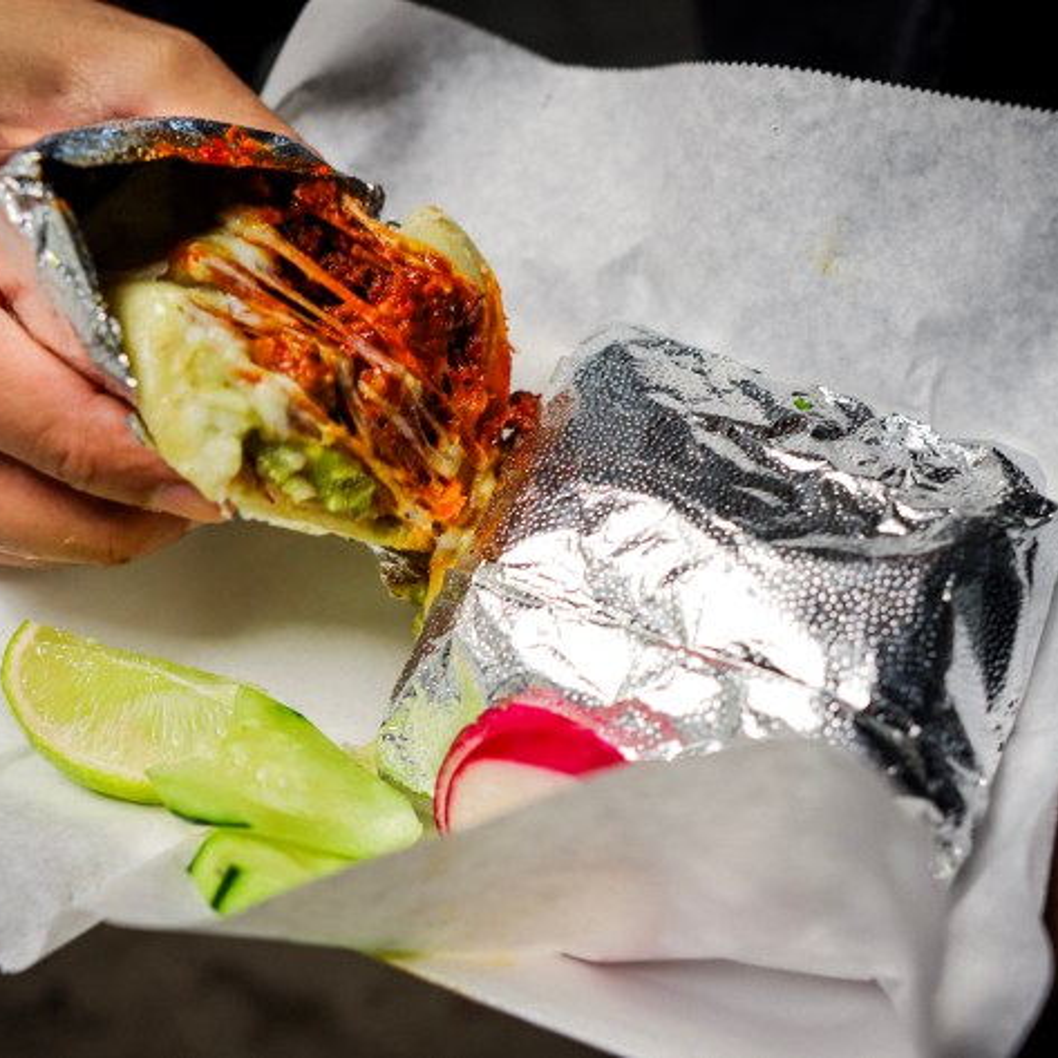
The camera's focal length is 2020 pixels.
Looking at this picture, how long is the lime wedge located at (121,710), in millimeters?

59 millimeters

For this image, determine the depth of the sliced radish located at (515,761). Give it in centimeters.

36 centimeters

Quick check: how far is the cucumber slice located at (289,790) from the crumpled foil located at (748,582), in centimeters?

9 centimeters

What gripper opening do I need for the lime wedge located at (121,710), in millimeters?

28 millimeters

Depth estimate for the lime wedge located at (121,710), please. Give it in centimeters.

39 centimeters

